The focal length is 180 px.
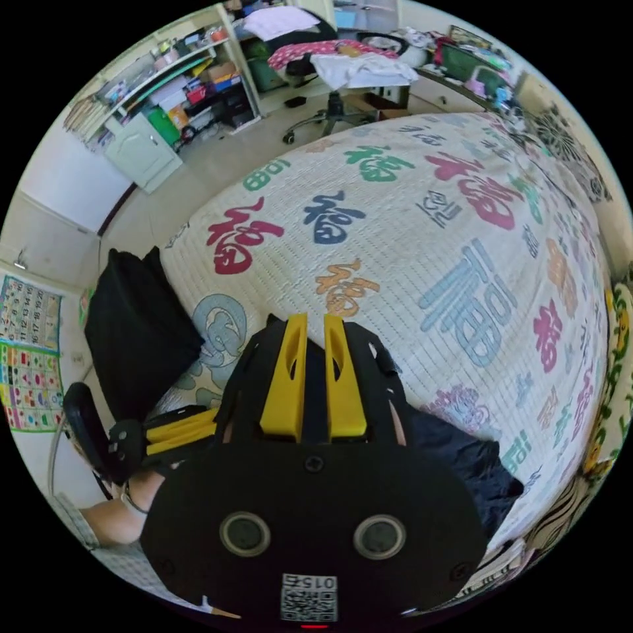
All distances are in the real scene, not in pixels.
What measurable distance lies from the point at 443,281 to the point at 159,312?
1.084 ft

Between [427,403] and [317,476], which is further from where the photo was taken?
[427,403]

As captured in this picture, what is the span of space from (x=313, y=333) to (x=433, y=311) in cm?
12.5

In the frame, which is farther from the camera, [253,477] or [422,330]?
[422,330]

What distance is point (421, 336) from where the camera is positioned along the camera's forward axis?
0.17 meters

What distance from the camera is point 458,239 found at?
0.17 meters

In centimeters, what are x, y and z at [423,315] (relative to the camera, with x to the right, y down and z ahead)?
(10.7, -0.6, 16.8)

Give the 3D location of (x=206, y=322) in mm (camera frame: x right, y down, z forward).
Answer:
(-133, 1, 201)

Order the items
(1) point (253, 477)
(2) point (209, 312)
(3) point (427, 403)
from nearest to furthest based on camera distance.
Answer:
(1) point (253, 477) → (3) point (427, 403) → (2) point (209, 312)

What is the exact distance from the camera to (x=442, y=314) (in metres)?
0.17

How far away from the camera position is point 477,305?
16.0cm

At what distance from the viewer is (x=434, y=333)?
6.42 inches

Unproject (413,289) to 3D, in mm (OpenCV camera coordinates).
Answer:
(100, -33, 174)

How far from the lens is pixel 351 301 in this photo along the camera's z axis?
18.1 centimetres

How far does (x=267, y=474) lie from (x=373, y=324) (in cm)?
15.5

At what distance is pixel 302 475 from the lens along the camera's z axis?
42 mm

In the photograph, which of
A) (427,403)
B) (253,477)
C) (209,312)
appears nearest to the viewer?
(253,477)

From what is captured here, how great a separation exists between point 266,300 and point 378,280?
0.12 m

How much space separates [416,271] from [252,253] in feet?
0.62

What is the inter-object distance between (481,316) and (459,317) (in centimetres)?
3.4

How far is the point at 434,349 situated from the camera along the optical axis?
160 millimetres

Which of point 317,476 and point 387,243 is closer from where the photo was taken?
point 317,476

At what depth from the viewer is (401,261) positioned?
0.18 m
